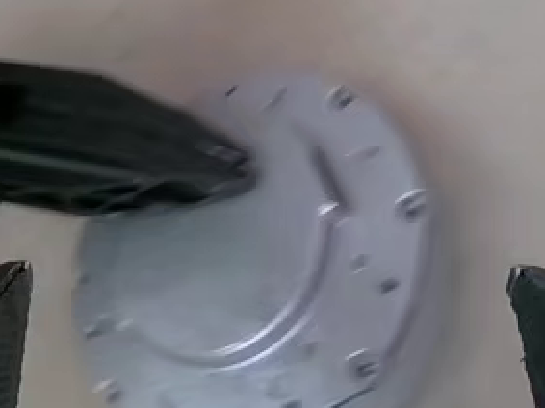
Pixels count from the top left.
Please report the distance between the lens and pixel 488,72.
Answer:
Maybe 19.8 cm.
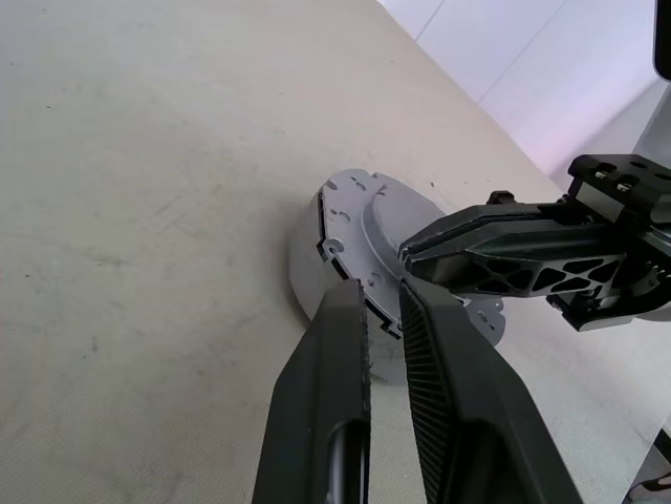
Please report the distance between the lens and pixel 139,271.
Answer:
Maybe 15.4 cm.
